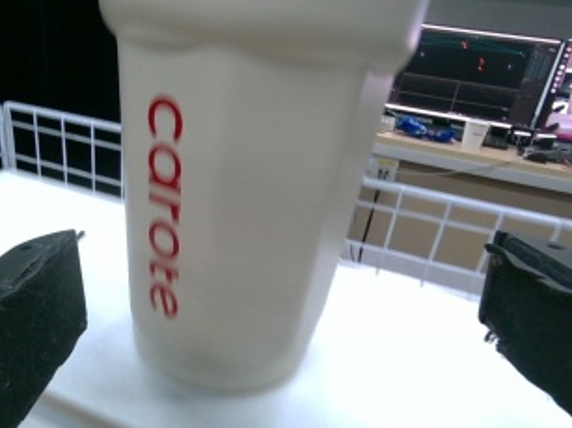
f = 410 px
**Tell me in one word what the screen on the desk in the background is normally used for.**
Viewing

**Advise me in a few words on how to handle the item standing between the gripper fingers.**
Grip its sides gently, keep it upright.

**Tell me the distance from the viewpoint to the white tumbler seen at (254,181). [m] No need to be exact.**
Maybe 0.10 m.

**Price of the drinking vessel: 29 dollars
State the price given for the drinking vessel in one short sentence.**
The drinking vessel costs 29 dollars.

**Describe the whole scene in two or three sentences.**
A white tumbler with red lettering stands on a white surface between two dark gripper fingers. Behind it is a white wire grid, and beyond that a desk holds a lit monitor, a small white cup and some clutter.

